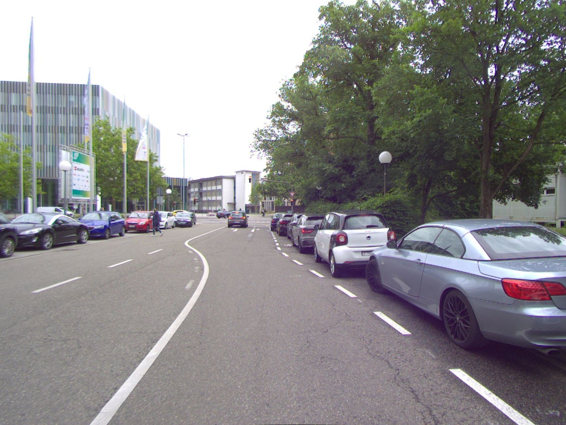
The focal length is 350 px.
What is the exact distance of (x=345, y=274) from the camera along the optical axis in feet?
26.4

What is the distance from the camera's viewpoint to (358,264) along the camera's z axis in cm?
791

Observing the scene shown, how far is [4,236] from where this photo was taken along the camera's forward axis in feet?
38.7

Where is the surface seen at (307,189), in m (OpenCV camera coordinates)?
(2.48, -2.20, 34.78)

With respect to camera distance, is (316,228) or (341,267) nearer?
(341,267)

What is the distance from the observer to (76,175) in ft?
78.7

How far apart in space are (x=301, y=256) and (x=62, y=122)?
283 feet

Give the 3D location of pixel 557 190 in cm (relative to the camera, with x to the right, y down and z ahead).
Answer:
(1930, -148, 2356)

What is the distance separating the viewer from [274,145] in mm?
36235

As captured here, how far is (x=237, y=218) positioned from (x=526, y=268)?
2996 centimetres

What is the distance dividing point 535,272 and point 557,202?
1049 inches

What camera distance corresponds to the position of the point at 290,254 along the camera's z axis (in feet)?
39.6

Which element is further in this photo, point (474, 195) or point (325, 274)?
point (474, 195)

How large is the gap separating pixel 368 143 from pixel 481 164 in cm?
886

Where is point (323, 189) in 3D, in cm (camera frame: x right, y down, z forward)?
(235, -127, 1999)

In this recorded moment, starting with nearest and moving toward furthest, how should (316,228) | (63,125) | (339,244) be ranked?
1. (339,244)
2. (316,228)
3. (63,125)

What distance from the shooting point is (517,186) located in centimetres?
1477

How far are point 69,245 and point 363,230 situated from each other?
1317 cm

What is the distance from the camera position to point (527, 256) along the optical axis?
143 inches

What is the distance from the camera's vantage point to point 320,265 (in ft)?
31.7

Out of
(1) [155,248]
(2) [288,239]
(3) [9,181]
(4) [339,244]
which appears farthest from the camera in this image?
(3) [9,181]

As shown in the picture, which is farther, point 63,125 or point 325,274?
point 63,125

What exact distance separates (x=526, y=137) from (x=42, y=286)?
1559 centimetres
